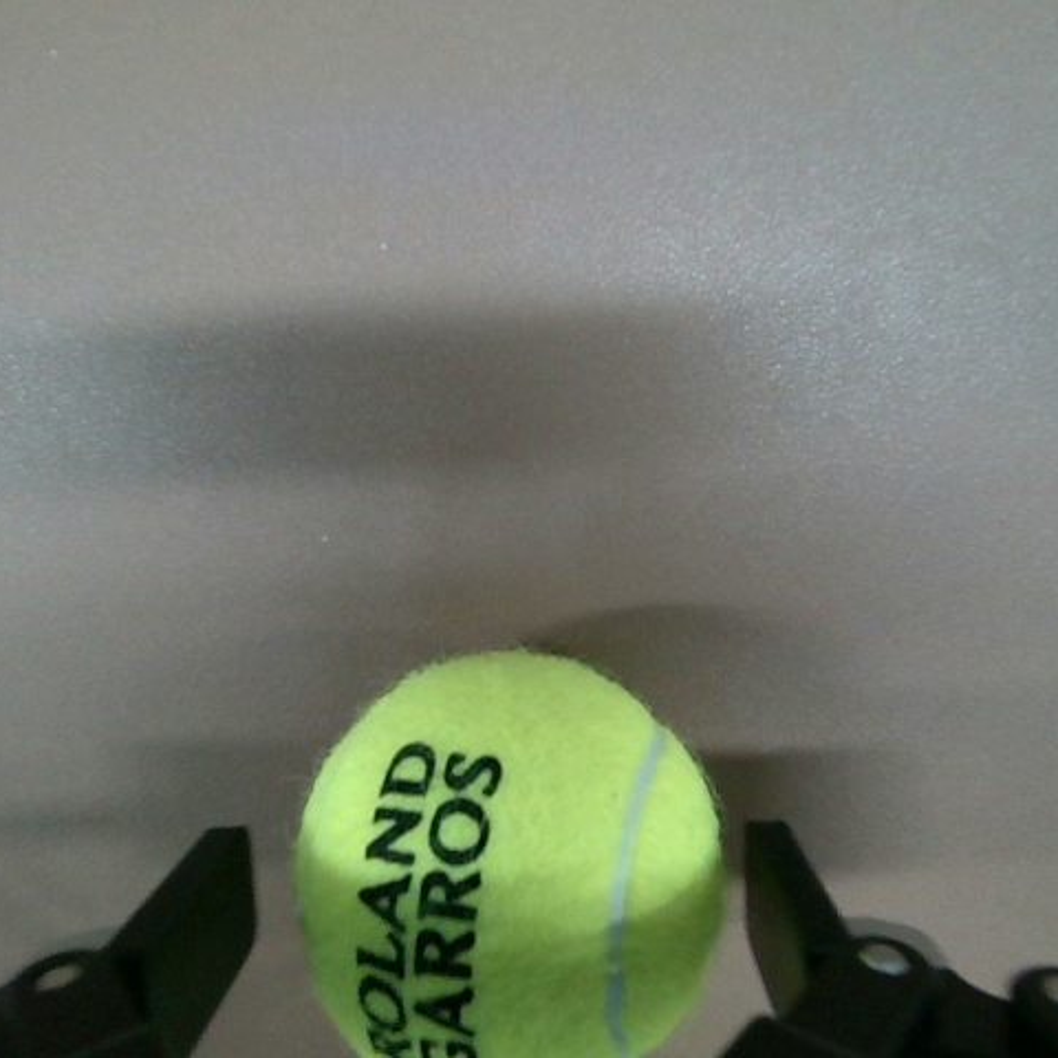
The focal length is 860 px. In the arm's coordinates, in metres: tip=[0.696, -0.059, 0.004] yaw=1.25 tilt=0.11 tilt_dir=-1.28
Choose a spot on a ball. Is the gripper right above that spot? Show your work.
Ball: pixel (510, 847)
Going straight down, the gripper lands at: (499, 842)
Offset right in the image ~ 0.009 m
Offset up in the image ~ 0.028 m
Image right, in the arm's axes = (cos(yaw), sin(yaw)) = (cos(1.25), sin(1.25)) = (0.315, 0.949)
Image up, in the arm's axes = (-sin(yaw), cos(yaw)) = (-0.949, 0.315)
Move = offset right * image right + offset up * image up = 0.009 * (0.315, 0.949) + 0.028 * (-0.949, 0.315) = (-0.024, 0.017) m
Target = tip + move = (0.696, -0.059) + (-0.024, 0.017) = (0.672, -0.042) m
Distance to move = sqrt((-0.024)**2 + 0.017**2) = 0.029 m
Lined up (within 0.02 m)? 0.029 >= 0.02, so no
